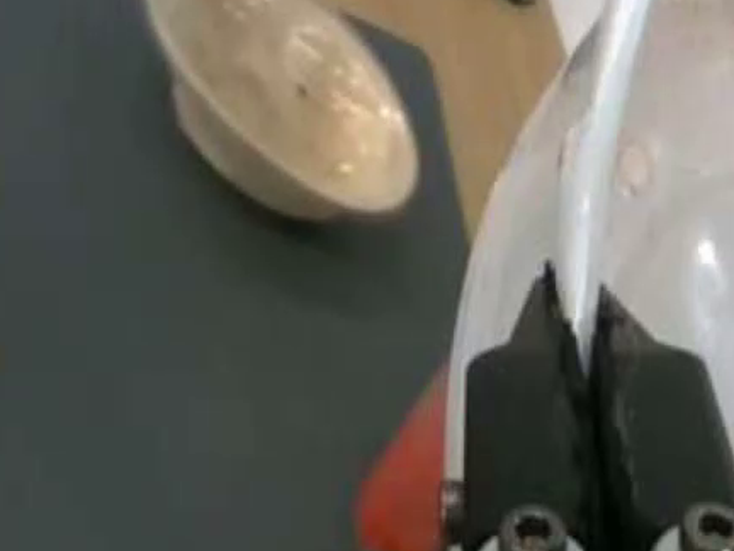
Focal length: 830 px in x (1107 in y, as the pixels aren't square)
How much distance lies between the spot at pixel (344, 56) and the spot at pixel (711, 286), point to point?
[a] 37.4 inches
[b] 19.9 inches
[b]

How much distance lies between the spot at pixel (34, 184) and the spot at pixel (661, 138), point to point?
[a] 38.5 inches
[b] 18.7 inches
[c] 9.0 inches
[b]

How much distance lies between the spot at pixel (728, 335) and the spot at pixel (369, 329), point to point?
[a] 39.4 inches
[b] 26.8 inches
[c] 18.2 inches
[c]

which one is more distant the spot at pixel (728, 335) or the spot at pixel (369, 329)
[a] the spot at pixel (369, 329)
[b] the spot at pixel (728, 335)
[a]

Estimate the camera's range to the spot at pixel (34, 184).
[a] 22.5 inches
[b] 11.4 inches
[a]

